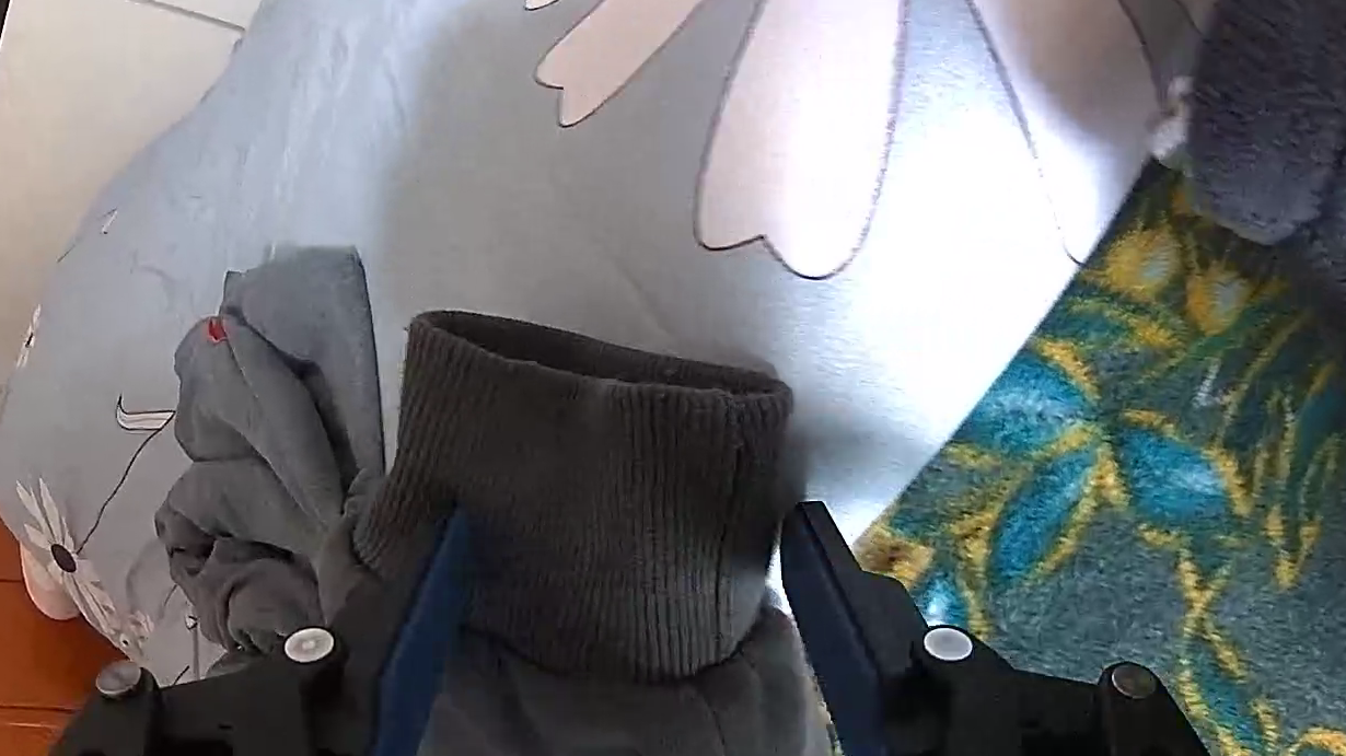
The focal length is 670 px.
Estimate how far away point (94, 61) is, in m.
0.81
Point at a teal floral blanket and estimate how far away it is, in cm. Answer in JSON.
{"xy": [1174, 487], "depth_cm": 10.3}
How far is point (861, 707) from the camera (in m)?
0.07
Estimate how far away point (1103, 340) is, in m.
0.12
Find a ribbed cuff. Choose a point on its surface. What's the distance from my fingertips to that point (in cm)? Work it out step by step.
Where the fingertips would meet: pixel (628, 528), depth: about 12.9 cm
Ribbed cuff: pixel (615, 477), depth: about 10.9 cm
Ahead = object depth - fingertip depth = 10.9 - 12.9 = -2.0 cm
Right of the fingertips: about -0.2 cm
Down from the fingertips: about -1.4 cm
Total distance = sqrt(ahead^2 + right^2 + down^2) = sqrt((-2.0)^2 + (-0.2)^2 + (-1.4)^2) = 2.4 cm
